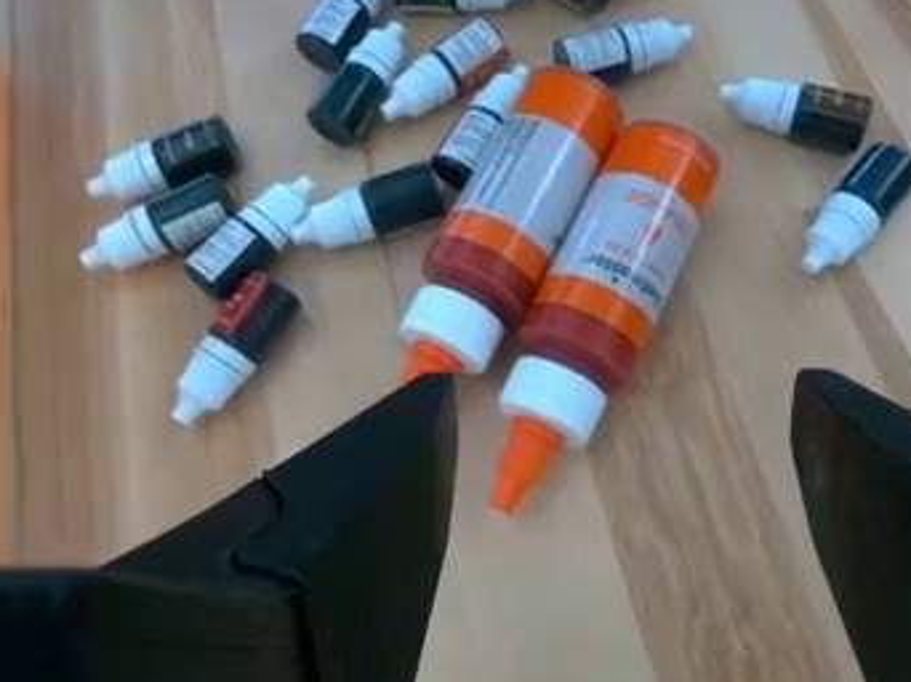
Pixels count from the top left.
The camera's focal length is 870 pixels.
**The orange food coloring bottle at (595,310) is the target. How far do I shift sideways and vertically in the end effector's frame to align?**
0.1 centimetres right, 3.5 centimetres down

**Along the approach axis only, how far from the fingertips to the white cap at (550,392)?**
approx. 10.5 centimetres

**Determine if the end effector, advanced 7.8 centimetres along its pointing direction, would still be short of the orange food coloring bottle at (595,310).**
yes

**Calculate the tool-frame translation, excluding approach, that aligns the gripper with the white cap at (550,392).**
1.1 centimetres left, 5.4 centimetres down

